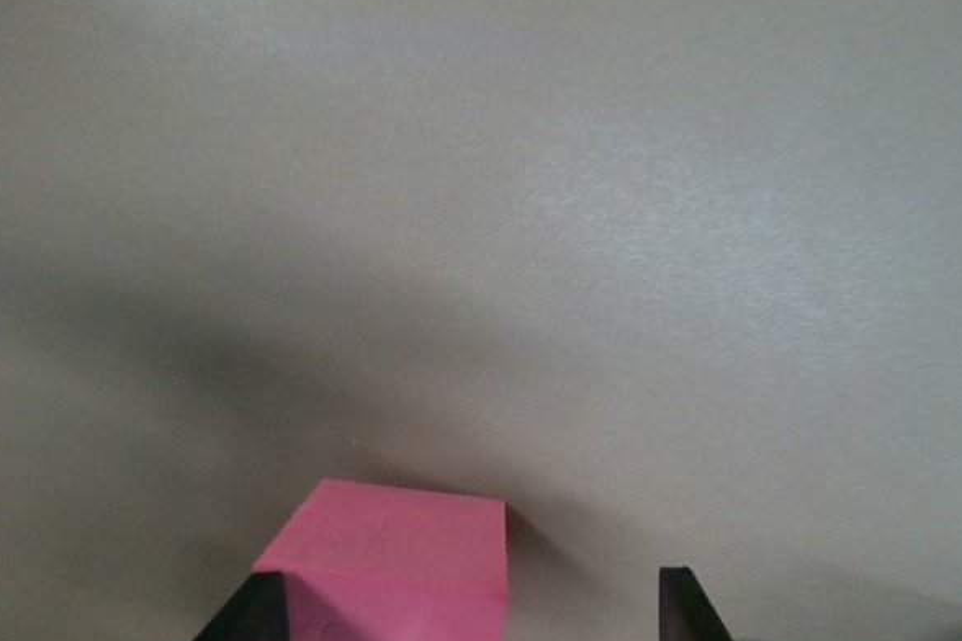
[request] From the jaws, how far left or right is the red block near (390, 623)?
[reply] Left by 1.8 cm.
[request] Tell me the distance from the camera to the red block near (390, 623).
[reply] 14.3 cm.
